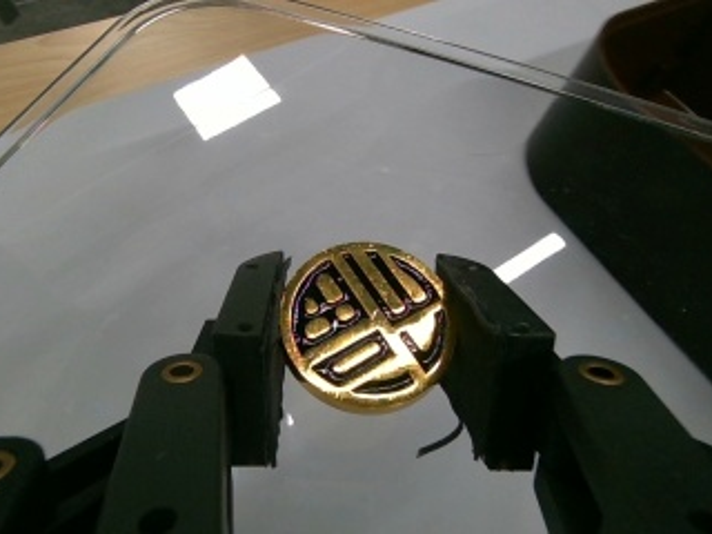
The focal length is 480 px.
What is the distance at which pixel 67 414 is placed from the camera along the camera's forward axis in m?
0.158

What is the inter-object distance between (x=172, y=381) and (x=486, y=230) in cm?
18.8

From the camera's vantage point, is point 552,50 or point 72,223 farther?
point 552,50

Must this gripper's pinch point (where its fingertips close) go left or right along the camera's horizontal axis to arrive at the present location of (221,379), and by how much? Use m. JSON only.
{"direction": "left", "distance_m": 0.020}

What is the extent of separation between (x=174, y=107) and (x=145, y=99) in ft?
0.051

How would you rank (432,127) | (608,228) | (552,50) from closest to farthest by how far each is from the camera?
(608,228)
(432,127)
(552,50)

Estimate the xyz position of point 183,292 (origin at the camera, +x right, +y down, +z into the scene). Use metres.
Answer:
(-0.069, 0.010, 0.187)

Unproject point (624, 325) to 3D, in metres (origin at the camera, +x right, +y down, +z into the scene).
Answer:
(0.115, 0.025, 0.216)

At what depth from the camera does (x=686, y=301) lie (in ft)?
0.651

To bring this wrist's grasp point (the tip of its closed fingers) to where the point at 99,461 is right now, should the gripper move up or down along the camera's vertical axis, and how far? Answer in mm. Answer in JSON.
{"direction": "down", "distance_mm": 19}

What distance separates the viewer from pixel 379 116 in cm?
25.3

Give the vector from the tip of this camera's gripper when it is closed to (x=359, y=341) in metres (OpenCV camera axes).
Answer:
(0.000, 0.006, -0.026)

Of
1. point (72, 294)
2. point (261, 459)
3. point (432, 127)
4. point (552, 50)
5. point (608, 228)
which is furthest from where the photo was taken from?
point (552, 50)

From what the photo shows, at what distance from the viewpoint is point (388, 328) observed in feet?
0.294

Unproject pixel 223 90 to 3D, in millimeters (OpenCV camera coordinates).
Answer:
(-68, -91, 244)

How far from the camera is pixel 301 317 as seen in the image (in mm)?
90

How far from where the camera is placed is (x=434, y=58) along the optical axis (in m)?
0.283

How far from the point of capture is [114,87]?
0.761 feet

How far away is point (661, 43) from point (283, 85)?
195mm

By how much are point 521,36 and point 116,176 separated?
0.833 feet

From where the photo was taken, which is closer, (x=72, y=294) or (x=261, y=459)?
(x=261, y=459)

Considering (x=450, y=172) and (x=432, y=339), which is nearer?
(x=432, y=339)

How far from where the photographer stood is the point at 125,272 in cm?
18.6

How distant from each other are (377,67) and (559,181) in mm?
117

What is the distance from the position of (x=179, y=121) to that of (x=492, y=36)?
0.198 m

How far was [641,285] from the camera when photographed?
0.212 m

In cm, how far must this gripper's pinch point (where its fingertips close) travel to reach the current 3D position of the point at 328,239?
10.0
